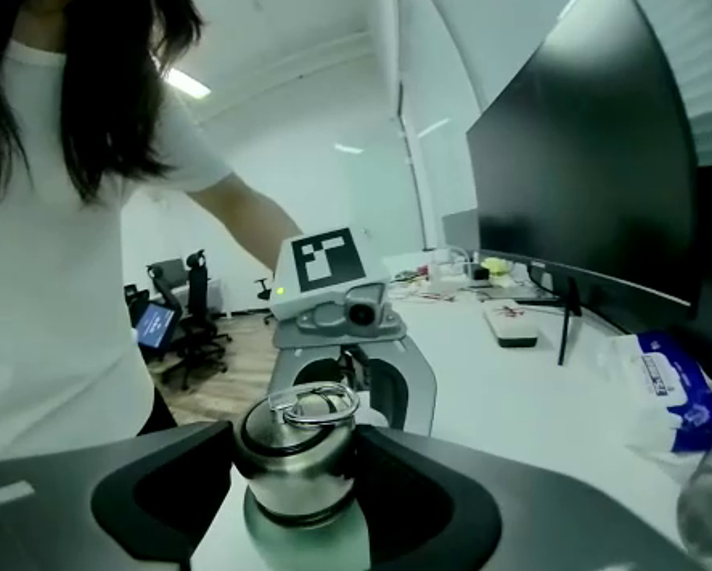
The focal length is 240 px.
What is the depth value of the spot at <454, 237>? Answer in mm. approx. 1539 millimeters
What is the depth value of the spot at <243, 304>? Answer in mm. approx. 3739 millimeters
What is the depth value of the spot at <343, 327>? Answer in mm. approx. 175 millimeters
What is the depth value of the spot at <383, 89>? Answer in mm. approx. 2820 millimeters
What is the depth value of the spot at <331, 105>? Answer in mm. approx. 2964 millimeters
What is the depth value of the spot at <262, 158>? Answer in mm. approx. 3261 millimeters
